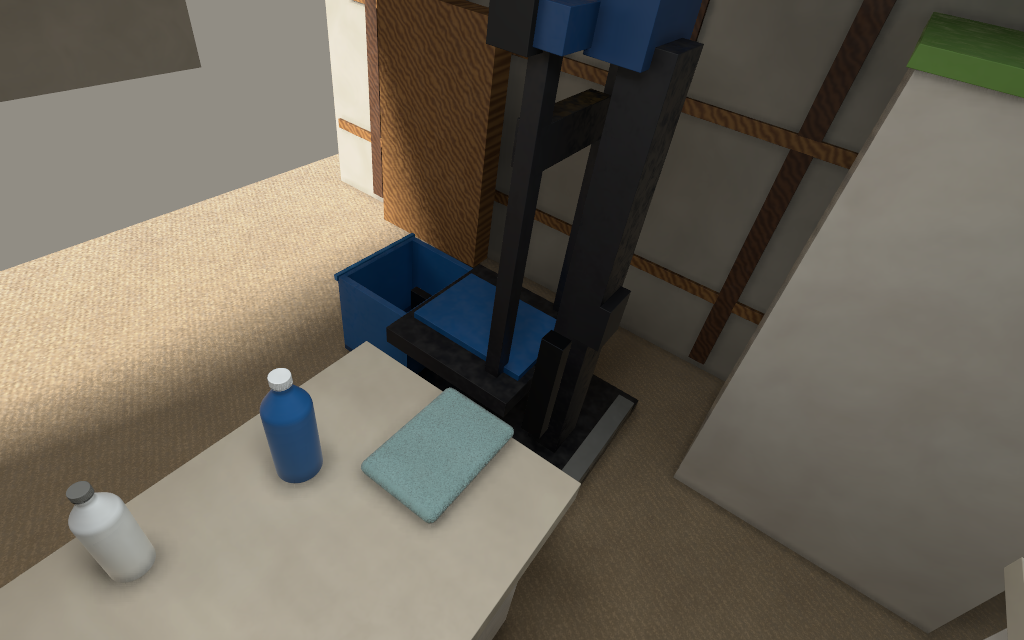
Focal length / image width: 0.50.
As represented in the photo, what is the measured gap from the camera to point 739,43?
2037mm

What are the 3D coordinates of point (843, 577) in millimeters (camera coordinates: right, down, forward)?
(1284, 997, 2053)

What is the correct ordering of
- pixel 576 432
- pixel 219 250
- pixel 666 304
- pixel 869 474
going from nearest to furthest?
pixel 869 474 < pixel 576 432 < pixel 666 304 < pixel 219 250

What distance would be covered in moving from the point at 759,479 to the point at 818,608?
497 mm

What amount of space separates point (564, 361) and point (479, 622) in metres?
0.871

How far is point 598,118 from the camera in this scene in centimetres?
166.6

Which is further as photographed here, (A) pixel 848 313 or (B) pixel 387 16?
(B) pixel 387 16

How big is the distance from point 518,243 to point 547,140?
1.031 ft

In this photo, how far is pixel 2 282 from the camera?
8.803 ft

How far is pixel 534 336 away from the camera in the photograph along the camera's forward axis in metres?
2.167

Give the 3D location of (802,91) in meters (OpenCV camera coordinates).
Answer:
(1.094, -0.860, 1.996)

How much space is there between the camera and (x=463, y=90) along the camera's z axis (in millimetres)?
2626

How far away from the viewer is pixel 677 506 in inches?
87.41

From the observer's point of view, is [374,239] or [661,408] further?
[374,239]

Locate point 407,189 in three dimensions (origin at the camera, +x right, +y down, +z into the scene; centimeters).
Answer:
(-63.4, -79.2, 321.5)

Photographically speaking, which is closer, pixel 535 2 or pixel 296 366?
pixel 535 2

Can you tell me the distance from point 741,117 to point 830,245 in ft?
2.889

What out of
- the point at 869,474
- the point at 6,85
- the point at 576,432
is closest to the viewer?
the point at 869,474

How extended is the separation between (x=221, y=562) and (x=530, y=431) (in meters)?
1.119

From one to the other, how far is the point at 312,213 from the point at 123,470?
197.8cm

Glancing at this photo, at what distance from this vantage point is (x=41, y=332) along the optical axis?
8.120ft

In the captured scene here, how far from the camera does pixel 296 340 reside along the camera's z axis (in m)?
2.646

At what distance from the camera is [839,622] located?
1945 millimetres
